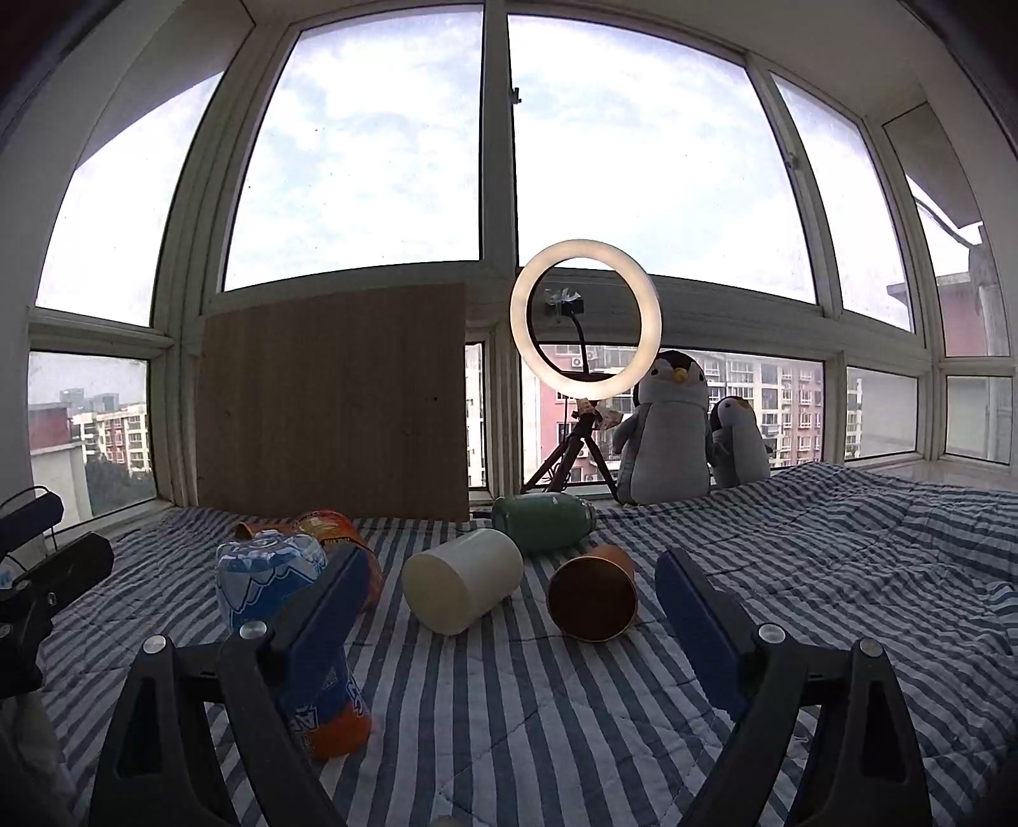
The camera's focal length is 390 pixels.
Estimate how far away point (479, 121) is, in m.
0.65
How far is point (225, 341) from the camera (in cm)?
59.8
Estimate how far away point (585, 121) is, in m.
0.68
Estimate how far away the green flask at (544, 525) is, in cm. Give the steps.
Real size ≈ 7.1 cm
Edge pixels: (540, 492), (548, 551)
Size in pixels = sqrt((548 - 540)^2 + (551 - 492)^2) = 60 px
Distance = focal length * real size / size in pixels = 390 * 7.1 / 60 = 46.1 cm
